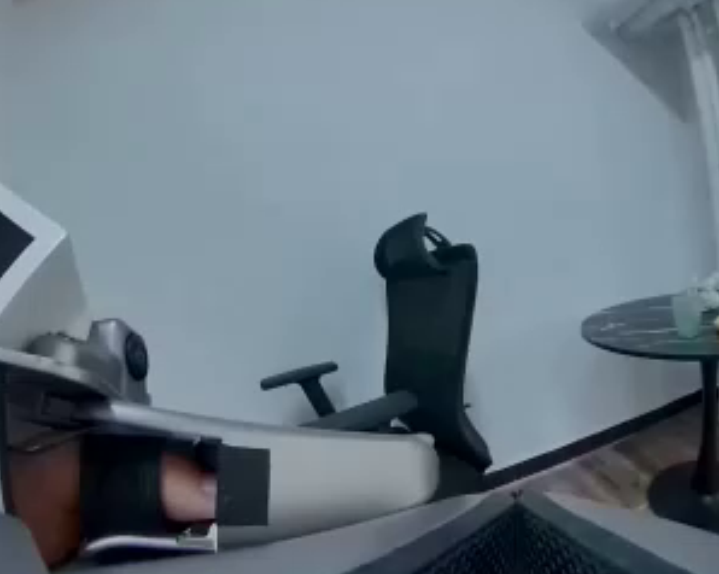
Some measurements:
<question>I'd like to know the distance between the table seen at (650,334) and the spot at pixel (305,377). Measure in metres.</question>
<answer>1.01 meters</answer>
<question>how much behind the table seen at (650,334) is the spot at pixel (256,223)
Measure in metres.</question>
<answer>0.60 meters</answer>
<question>Depth estimate for the spot at pixel (618,280), please. Measure in metres.</question>
<answer>1.29 meters</answer>
